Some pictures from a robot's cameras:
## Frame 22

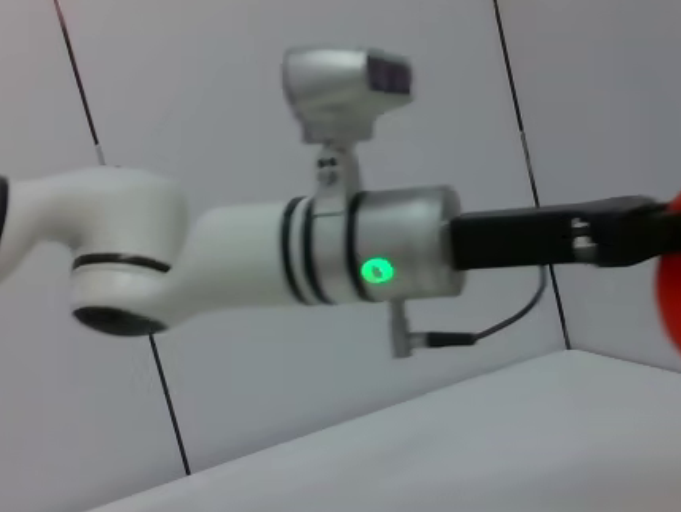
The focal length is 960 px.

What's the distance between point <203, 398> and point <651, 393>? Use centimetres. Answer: 39.5 centimetres.
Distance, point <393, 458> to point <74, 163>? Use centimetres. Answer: 37.2 centimetres.
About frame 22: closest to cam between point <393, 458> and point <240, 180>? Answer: Point <393, 458>.
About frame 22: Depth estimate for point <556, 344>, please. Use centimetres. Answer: 97.6 centimetres.
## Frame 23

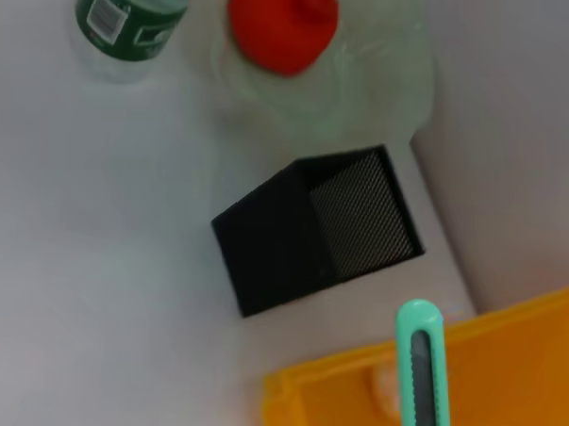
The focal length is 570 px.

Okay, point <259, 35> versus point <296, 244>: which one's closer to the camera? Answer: Point <296, 244>.
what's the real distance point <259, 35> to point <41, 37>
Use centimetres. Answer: 14.8 centimetres.
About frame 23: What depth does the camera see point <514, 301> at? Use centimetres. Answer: 47.9 centimetres.
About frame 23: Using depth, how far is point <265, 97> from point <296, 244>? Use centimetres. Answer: 17.2 centimetres.
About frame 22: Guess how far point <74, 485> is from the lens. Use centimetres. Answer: 85.9 centimetres.
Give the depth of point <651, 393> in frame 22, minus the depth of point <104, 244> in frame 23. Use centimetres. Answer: 42.3 centimetres.
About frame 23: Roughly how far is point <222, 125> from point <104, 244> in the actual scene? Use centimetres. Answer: 12.8 centimetres.
